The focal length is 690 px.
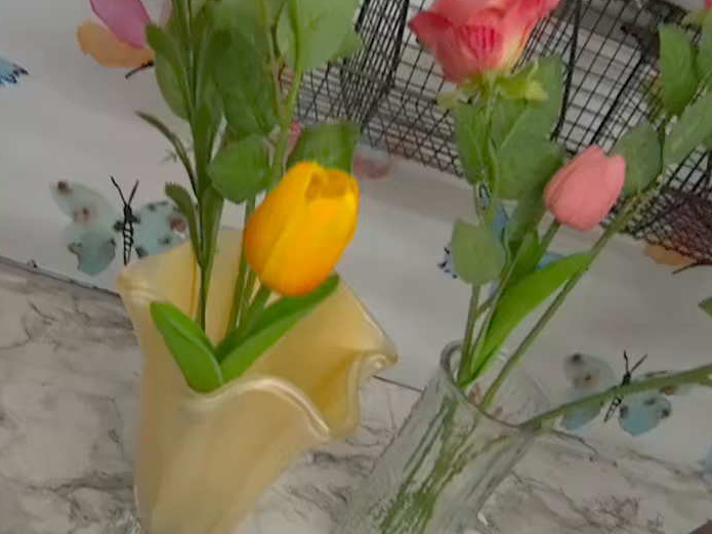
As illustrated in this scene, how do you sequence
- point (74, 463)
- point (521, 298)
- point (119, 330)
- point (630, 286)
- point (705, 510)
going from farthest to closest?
1. point (705, 510)
2. point (630, 286)
3. point (119, 330)
4. point (74, 463)
5. point (521, 298)

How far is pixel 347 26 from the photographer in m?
0.357

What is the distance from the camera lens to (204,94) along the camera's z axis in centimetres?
34.8

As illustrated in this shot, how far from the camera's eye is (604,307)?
29.14 inches

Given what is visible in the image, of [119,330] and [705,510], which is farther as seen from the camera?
[705,510]

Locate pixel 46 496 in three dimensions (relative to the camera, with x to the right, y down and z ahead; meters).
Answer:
(-0.222, 0.154, 0.456)

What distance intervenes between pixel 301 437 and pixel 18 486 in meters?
0.256

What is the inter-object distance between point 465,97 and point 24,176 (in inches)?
15.81

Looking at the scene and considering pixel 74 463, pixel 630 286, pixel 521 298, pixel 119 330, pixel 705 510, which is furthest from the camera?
pixel 705 510

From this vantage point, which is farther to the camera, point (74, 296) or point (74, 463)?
point (74, 296)

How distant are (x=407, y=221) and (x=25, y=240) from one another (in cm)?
36.9

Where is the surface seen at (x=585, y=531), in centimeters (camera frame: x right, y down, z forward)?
(21.0, 23.6, 67.8)

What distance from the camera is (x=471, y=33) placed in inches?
16.08

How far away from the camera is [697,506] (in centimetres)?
78.4

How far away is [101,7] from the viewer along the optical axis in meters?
0.534

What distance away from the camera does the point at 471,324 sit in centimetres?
45.0

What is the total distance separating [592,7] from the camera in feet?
1.925

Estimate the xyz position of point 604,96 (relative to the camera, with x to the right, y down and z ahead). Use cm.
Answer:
(20.2, -13.1, 63.0)

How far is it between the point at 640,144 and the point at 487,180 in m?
0.084

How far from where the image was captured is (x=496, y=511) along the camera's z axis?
0.646 metres

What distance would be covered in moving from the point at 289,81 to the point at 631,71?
37.3 cm

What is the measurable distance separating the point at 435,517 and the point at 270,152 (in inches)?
9.82
